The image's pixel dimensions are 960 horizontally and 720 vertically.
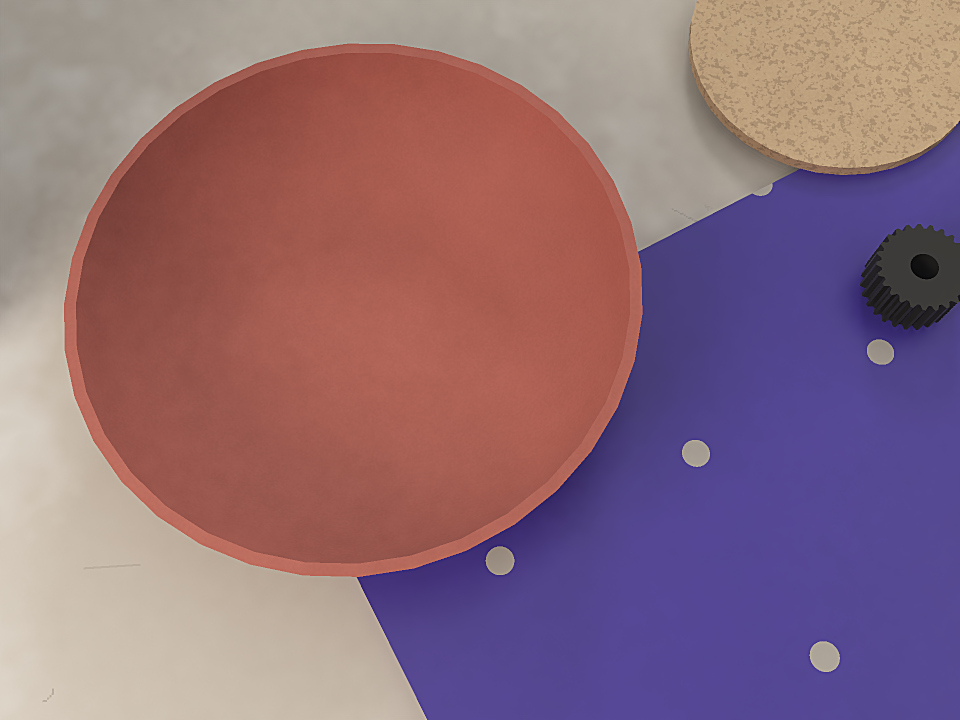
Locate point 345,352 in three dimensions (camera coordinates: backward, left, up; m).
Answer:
(-0.292, 0.037, 0.002)

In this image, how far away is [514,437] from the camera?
0.275 m

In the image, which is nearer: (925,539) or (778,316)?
(925,539)

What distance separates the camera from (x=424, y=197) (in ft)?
1.004

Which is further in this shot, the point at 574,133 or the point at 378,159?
the point at 378,159

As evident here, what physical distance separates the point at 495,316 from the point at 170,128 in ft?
0.330

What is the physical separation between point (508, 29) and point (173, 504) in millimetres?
182

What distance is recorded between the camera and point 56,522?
285 millimetres

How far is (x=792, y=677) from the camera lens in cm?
26.5

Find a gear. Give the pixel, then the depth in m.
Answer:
(913, 277), 0.285 m

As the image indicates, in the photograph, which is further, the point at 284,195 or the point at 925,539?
the point at 284,195

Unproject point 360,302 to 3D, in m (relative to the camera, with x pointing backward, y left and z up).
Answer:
(-0.298, 0.033, 0.016)

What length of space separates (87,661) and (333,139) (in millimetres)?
155

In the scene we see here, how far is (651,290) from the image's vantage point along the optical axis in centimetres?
30.1

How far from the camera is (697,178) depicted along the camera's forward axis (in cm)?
31.6

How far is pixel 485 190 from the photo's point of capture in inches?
11.85

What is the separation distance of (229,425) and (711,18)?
0.190m

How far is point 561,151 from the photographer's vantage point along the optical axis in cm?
28.4
